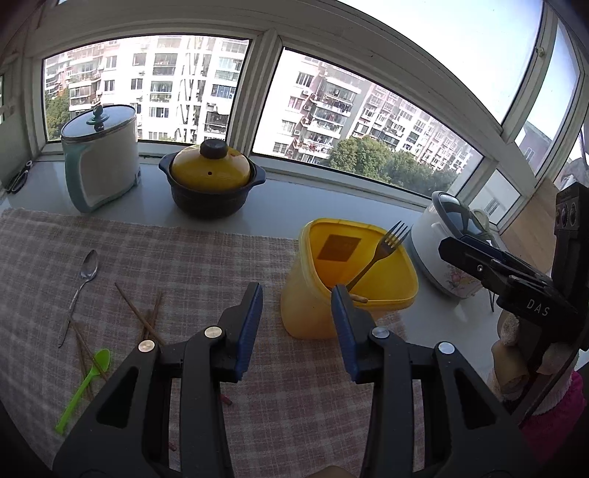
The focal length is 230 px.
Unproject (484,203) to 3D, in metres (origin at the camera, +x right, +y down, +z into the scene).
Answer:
(1.023, -0.157, 0.906)

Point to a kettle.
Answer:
[99, 162]

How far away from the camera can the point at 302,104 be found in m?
0.475

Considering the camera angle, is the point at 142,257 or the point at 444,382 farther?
the point at 142,257

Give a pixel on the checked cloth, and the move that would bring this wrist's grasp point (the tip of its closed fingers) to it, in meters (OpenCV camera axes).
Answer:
[191, 265], offset (-0.156, 0.015, 0.186)

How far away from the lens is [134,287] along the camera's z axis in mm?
256

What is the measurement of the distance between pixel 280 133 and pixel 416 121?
39.4 cm

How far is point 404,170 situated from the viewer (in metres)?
0.671

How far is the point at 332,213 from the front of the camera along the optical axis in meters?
0.533

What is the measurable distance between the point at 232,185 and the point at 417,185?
0.665 m

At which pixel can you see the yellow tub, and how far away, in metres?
(353, 279), 0.307 metres

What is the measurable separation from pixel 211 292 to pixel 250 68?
41.8cm

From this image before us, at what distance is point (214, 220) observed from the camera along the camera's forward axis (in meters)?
0.395

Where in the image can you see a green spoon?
(87,382)

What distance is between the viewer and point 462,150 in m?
0.623

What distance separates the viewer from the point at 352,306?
0.319 feet

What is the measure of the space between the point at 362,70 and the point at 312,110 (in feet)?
0.520

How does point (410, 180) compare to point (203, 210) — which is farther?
point (410, 180)

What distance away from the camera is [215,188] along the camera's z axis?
0.337m

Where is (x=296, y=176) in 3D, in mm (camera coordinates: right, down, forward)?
(4, -146, 583)

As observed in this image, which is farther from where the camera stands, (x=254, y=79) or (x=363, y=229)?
(x=254, y=79)
